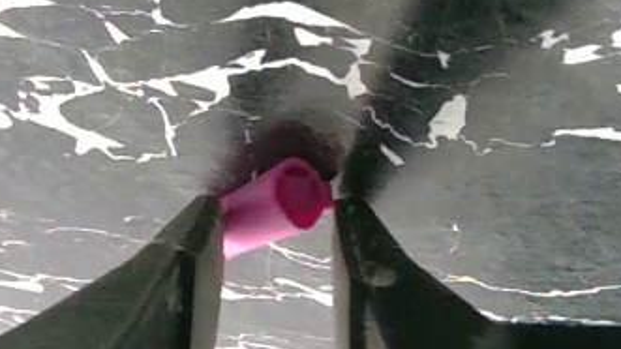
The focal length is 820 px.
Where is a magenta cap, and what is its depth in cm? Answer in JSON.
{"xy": [272, 209], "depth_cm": 13.8}
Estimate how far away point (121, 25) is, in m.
0.117
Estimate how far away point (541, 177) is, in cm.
12.2
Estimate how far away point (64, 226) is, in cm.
21.3
